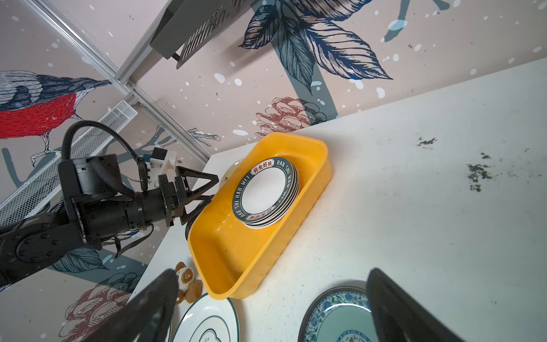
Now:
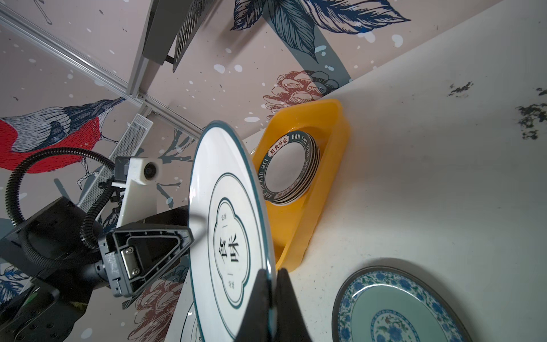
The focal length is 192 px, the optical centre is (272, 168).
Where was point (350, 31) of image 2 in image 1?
[344, 75]
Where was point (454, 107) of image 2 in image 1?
[421, 155]
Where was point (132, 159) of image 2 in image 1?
moved
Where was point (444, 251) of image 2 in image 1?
[406, 277]
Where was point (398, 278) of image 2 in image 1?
[365, 299]
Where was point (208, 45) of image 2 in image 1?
[213, 54]
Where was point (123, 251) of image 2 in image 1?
moved
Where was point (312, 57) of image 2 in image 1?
[308, 89]
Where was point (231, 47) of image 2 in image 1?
[235, 61]
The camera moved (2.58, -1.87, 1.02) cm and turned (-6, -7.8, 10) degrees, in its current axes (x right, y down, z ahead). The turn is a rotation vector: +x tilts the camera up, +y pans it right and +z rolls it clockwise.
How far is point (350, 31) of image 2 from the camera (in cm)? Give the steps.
In image 1: (344, 75)
Lens distortion: small, but non-square pixels can throw off triangulation
Depth by eye ≈ 41.1 cm
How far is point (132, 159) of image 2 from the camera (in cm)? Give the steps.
In image 1: it moved, so can't triangulate
Depth by eye ≈ 23.2 cm
